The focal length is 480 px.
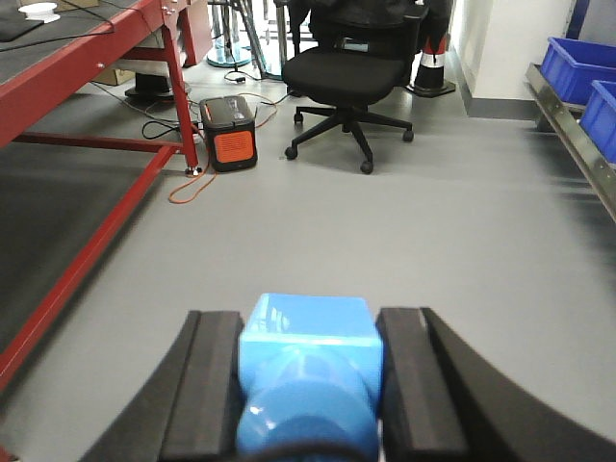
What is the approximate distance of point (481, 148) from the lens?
2.31 meters

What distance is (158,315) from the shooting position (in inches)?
60.24

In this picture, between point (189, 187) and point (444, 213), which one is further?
point (189, 187)

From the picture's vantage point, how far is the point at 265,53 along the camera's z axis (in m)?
3.32

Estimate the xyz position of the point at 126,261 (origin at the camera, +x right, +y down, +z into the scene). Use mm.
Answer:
(-642, 164, 1728)

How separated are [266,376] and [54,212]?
212.5 cm

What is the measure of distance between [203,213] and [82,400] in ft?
2.76

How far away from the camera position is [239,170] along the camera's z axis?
218.9 cm

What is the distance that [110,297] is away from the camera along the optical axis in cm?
159.2

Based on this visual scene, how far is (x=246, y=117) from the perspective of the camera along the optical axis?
2.08 meters

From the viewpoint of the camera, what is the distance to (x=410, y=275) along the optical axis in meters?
1.65

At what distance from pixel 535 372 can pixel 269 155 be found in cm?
144.5

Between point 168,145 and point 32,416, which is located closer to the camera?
point 32,416

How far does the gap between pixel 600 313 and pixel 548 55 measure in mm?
1164

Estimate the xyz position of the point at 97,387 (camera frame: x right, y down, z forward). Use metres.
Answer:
(-0.573, 0.474, 1.334)

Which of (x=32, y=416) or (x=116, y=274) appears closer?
(x=32, y=416)

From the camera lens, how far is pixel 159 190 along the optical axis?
2.08 meters
